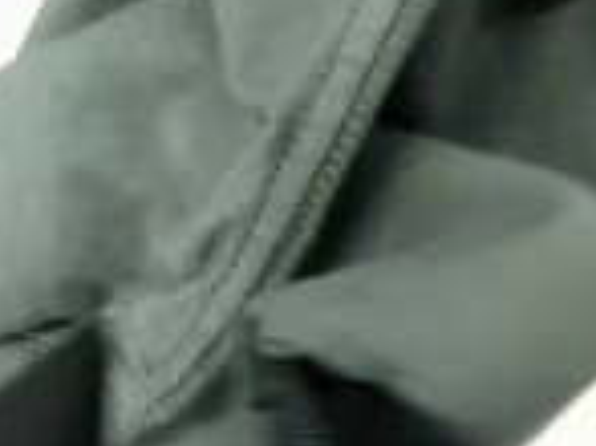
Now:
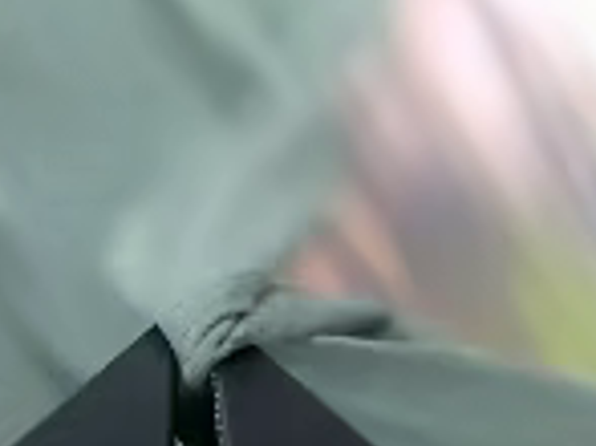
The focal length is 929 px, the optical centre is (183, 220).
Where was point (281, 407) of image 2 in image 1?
on the gripper
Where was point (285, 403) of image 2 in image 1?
on the gripper
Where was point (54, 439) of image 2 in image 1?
on the gripper
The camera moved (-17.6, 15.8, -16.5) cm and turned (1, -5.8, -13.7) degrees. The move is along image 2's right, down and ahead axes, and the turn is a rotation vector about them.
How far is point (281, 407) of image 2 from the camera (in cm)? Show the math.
Same point in image 1: it moves with the camera, so can't triangulate
Depth: about 15.1 cm
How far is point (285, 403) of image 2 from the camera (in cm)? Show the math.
Same point in image 1: it moves with the camera, so can't triangulate
Depth: about 15.2 cm
